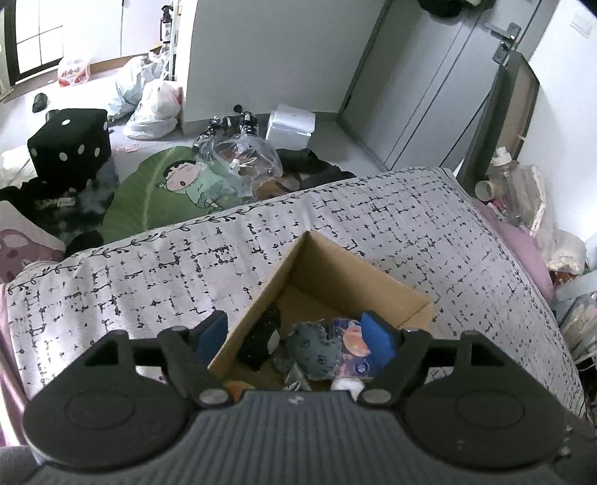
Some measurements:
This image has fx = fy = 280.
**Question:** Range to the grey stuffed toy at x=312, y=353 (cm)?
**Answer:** It's about 24.4 cm away.

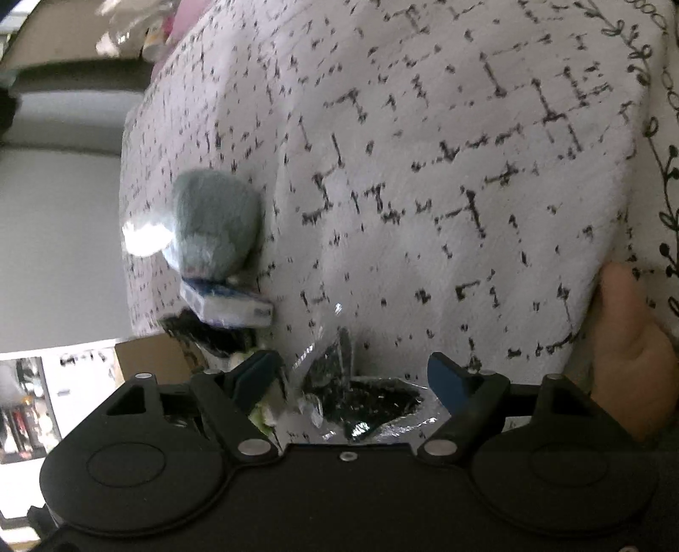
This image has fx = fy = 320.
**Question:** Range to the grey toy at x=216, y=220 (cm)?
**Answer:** It's about 19.1 cm away.

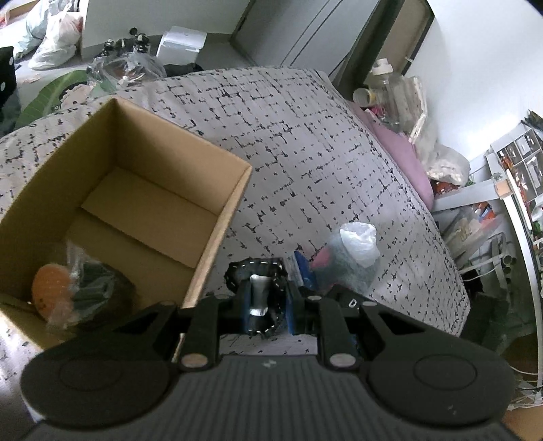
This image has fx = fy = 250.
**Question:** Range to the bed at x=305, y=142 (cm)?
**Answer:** It's about 38.3 cm away.

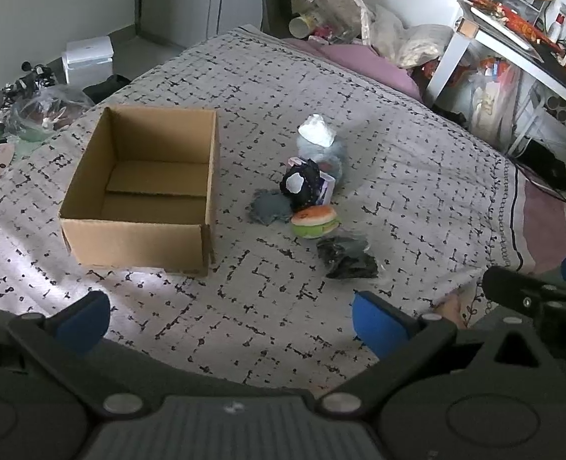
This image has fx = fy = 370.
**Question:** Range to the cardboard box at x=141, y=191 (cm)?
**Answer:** It's about 44.5 cm away.

